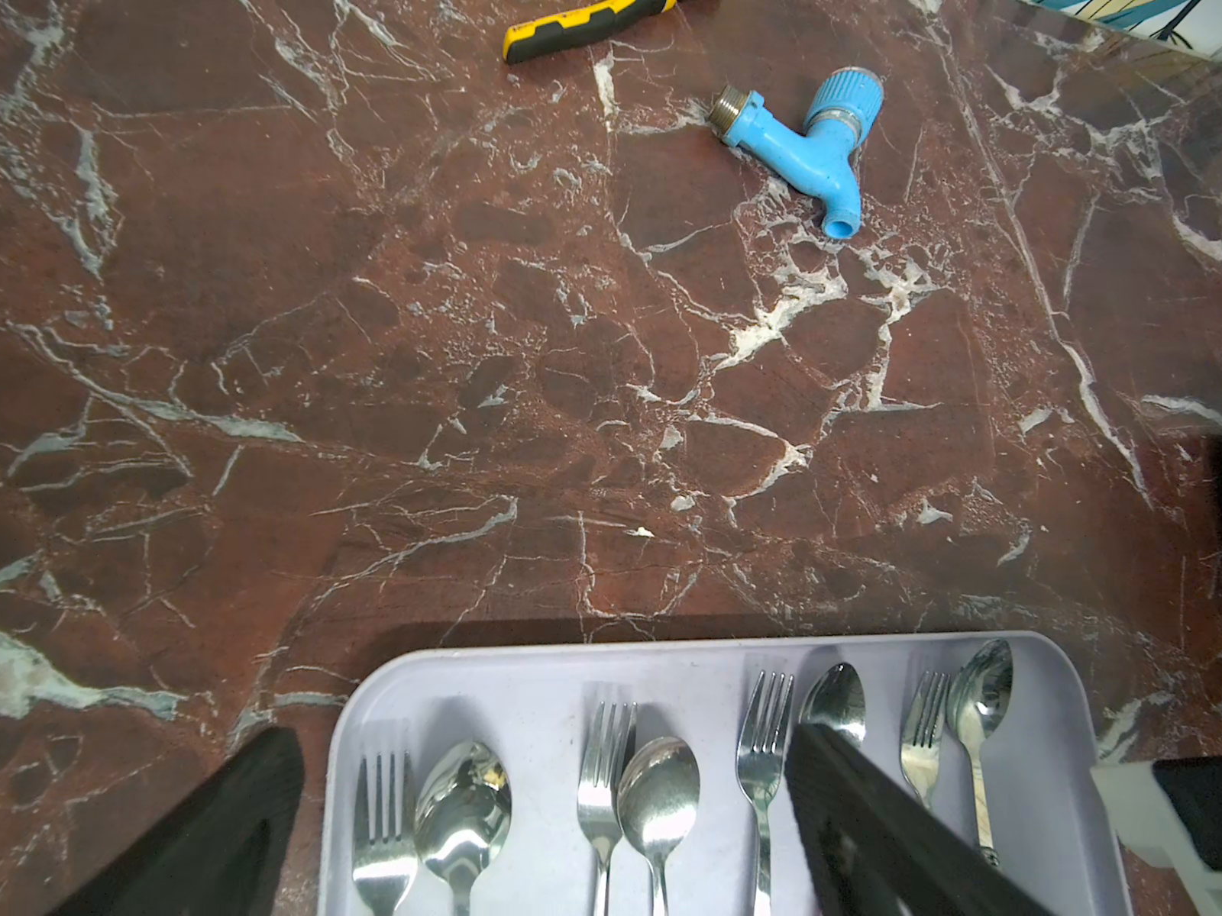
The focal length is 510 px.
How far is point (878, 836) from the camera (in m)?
0.071
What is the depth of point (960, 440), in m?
0.311
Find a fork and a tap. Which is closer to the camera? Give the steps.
Fork: pixel (384, 853), depth ~ 19.3 cm
Tap: pixel (806, 157), depth ~ 30.1 cm
Comparison: 19.3 < 30.1
Closer: fork
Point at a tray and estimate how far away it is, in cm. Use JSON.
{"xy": [511, 698], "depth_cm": 21.8}
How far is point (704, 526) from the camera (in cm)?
25.9
